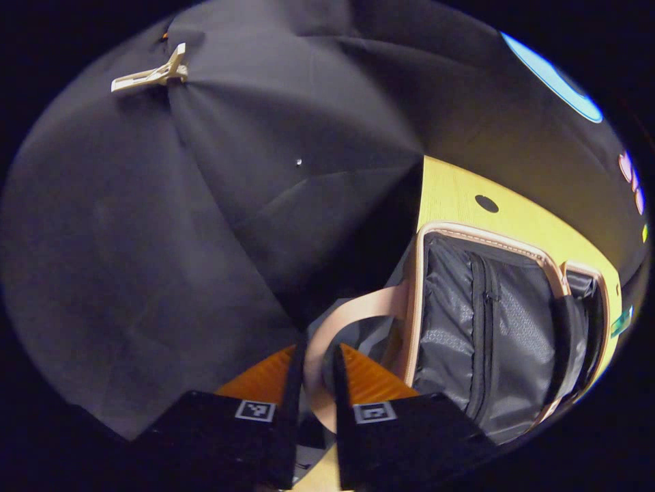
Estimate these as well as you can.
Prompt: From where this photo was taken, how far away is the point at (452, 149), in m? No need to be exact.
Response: 0.37 m.

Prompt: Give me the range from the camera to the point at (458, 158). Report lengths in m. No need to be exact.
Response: 0.38 m.

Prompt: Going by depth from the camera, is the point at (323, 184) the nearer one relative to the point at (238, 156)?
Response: No.

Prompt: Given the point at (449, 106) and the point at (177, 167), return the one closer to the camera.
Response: The point at (177, 167).

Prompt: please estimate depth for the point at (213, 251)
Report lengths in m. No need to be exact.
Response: 0.27 m.

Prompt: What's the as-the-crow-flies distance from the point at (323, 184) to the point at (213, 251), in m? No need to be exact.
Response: 0.21 m.

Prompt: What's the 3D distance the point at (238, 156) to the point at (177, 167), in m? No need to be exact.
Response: 0.08 m.

